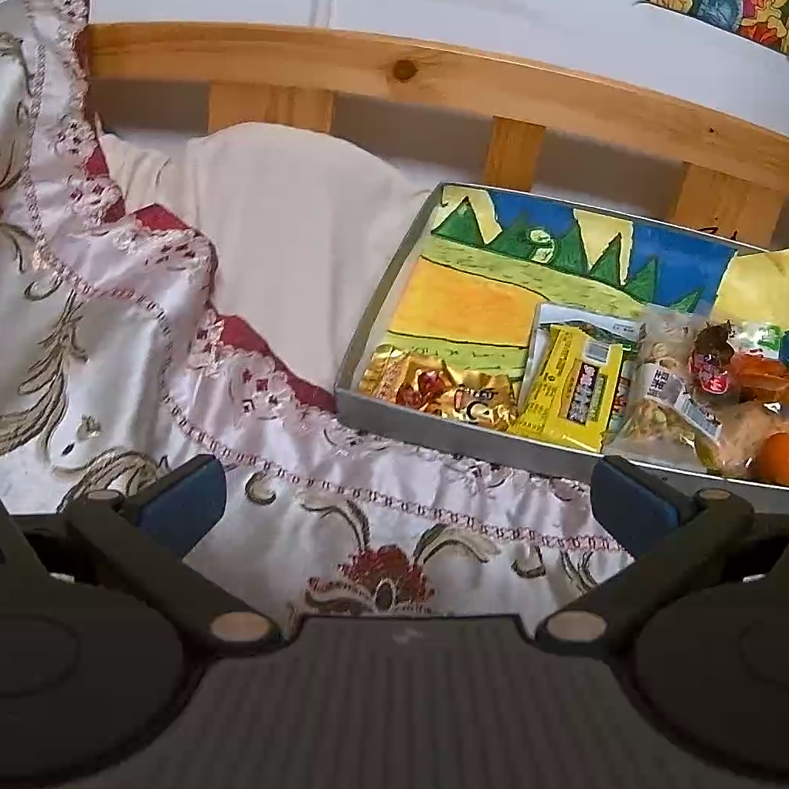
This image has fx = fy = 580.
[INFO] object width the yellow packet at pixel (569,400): 5.0 centimetres
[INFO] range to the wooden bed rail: 46.2 centimetres
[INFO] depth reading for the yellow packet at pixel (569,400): 32.4 centimetres
